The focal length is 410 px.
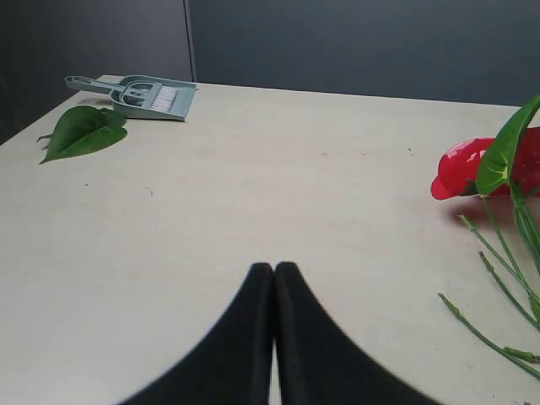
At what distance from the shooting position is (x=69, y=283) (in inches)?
13.08

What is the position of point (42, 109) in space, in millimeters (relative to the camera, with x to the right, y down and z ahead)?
(-563, -185, 1045)

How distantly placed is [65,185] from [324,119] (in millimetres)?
339

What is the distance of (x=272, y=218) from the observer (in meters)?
0.402

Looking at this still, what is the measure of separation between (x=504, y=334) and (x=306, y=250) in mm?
158

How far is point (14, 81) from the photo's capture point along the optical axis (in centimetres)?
100.3

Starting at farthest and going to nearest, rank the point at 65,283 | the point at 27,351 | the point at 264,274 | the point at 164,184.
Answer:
the point at 164,184
the point at 65,283
the point at 27,351
the point at 264,274

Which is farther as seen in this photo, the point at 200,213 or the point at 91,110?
the point at 91,110

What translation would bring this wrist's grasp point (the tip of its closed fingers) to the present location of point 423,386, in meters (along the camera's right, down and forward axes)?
(0.097, 0.097, 0.147)

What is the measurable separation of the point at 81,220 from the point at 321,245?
22.6 cm

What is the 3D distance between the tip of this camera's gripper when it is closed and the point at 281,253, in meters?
0.245

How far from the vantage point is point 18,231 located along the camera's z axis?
381 millimetres

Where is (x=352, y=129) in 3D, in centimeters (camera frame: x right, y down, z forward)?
(11.2, -7.3, 55.9)

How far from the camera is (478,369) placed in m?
0.276

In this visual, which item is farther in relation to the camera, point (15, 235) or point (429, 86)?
point (429, 86)

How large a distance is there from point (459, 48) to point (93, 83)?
666mm

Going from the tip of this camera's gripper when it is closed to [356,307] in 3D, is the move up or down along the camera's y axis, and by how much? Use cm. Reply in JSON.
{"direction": "down", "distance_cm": 6.2}

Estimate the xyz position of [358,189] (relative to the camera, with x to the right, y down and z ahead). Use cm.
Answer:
(9.6, 0.6, 44.4)

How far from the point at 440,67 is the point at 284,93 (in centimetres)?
37.4

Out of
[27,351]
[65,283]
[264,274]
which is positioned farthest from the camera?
[65,283]

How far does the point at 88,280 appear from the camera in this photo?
1.097 ft

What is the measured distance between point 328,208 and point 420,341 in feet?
0.513

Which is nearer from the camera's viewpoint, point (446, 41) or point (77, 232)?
point (77, 232)

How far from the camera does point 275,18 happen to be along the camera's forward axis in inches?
34.12

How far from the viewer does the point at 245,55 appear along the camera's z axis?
3.047 feet

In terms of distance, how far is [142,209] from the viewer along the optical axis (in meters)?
0.410

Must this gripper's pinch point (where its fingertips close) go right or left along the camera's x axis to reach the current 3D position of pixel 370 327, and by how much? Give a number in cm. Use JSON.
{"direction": "right", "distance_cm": 7.2}
